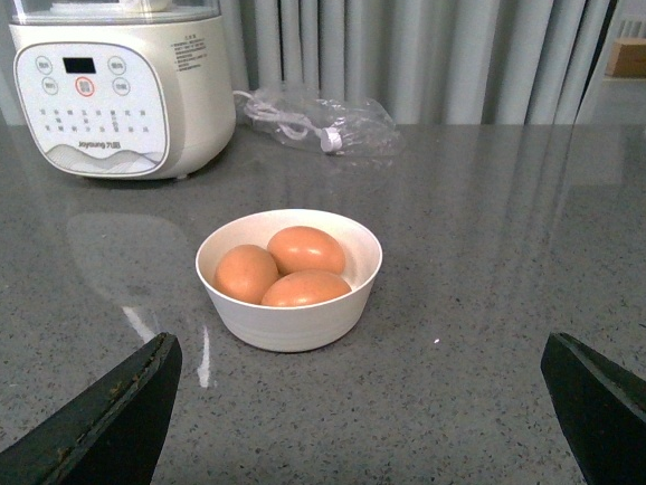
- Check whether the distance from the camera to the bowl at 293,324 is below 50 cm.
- yes
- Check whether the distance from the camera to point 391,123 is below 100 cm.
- yes
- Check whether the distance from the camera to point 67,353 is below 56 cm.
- yes
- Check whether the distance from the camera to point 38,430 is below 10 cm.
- yes
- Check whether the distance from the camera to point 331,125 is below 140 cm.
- yes
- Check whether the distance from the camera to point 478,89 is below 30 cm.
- no
